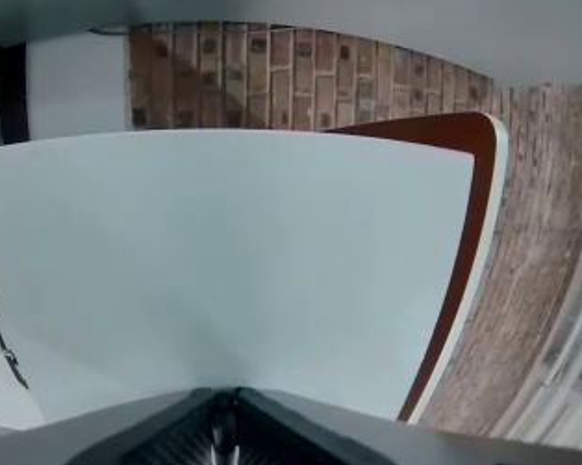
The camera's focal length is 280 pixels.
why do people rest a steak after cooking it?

resting lets the juices settle so less runs out when you cut it.

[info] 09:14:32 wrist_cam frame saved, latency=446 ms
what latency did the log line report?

446 ms

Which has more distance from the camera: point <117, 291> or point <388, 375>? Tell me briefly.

The more distant is point <388, 375>.

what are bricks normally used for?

they're normally used for building walls, paths and other structures.

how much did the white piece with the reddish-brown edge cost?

can't tell from the photo

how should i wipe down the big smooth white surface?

gently, with a soft damp cloth

